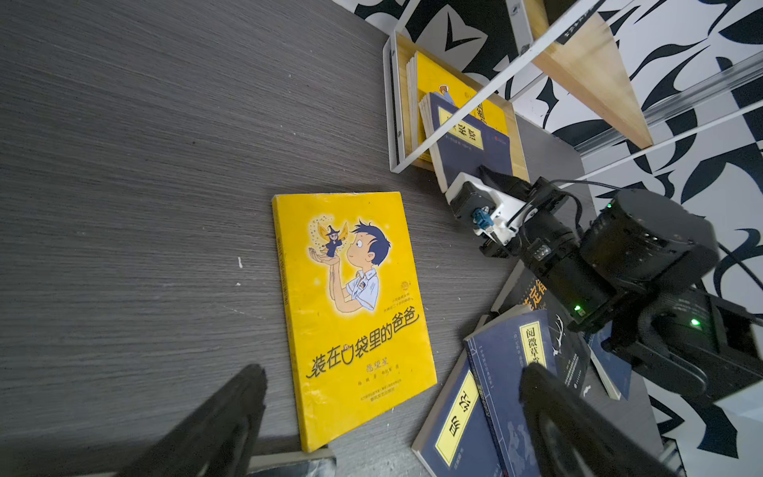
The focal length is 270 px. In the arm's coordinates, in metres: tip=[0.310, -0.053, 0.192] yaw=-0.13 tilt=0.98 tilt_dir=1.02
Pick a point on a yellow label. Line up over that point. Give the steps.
Yellow label: pixel (451, 433)
Spot straight below the gripper: (281, 360)
Gap right in the image ≈ 0.191 m
Gap up in the image ≈ -0.074 m
Image right, in the arm's axes = (cos(yaw), sin(yaw)) = (cos(-0.13), sin(-0.13)) = (0.992, -0.130)
Image up, in the arm's axes = (-sin(yaw), cos(yaw)) = (0.130, 0.992)
Move = gap right * image right + gap up * image up = 0.191 * (0.992, -0.130) + (-0.074) * (0.130, 0.992) = (0.180, -0.098) m
New position = tip + move = (0.310, -0.053) + (0.180, -0.098) = (0.490, -0.151) m
Distance to move = sqrt(0.180^2 + (-0.098)^2) = 0.205 m
Lined up before the move (within 0.02 m)? 0.205 >= 0.02, so no
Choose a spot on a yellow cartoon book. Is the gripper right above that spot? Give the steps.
Yellow cartoon book: pixel (356, 323)
Spot straight below the gripper: (281, 360)
Gap right in the image ≈ 0.064 m
Gap up in the image ≈ 0.030 m
Image right, in the arm's axes = (cos(yaw), sin(yaw)) = (cos(-0.13), sin(-0.13)) = (0.992, -0.130)
Image up, in the arm's axes = (-sin(yaw), cos(yaw)) = (0.130, 0.992)
Move = gap right * image right + gap up * image up = 0.064 * (0.992, -0.130) + 0.030 * (0.130, 0.992) = (0.067, 0.021) m
New position = tip + move = (0.310, -0.053) + (0.067, 0.021) = (0.377, -0.032) m
Distance to move = sqrt(0.067^2 + 0.021^2) = 0.070 m
Lined up (within 0.02 m)? 0.070 >= 0.02, so no
